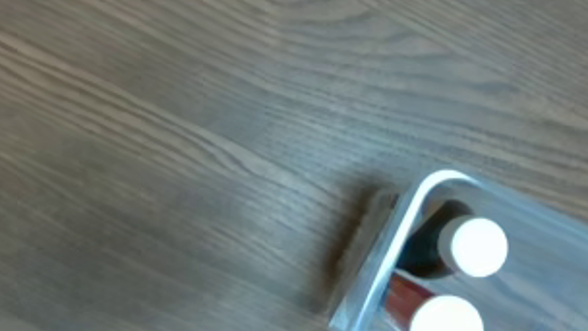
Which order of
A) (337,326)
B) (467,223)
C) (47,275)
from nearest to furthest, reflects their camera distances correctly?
1. (467,223)
2. (47,275)
3. (337,326)

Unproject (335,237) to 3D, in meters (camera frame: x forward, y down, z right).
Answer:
(0.422, 0.048, 0.027)

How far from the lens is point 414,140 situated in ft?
1.417

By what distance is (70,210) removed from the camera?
396 mm

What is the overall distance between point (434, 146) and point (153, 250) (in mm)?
201

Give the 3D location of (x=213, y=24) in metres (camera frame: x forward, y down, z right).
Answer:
(0.412, -0.093, -0.053)

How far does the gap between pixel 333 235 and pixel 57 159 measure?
0.186 metres

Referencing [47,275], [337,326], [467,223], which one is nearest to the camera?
[467,223]

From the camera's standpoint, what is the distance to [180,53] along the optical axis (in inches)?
16.08

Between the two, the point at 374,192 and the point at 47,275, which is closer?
the point at 47,275

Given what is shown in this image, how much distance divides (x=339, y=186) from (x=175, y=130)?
0.377 ft

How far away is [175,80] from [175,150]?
4.5 centimetres

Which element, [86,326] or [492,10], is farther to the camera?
[492,10]

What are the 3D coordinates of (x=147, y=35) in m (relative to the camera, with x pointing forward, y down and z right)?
(0.405, -0.084, -0.095)

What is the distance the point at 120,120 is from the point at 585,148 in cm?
32.1

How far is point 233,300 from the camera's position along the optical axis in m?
0.411

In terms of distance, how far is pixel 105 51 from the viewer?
401 millimetres

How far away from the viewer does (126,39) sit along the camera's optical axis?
40.3cm

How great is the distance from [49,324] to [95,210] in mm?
78

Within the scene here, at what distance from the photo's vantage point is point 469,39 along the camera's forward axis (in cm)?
43.9

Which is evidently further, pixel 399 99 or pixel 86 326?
pixel 399 99

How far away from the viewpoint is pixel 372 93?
42.8 centimetres

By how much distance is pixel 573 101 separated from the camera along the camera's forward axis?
0.451 metres
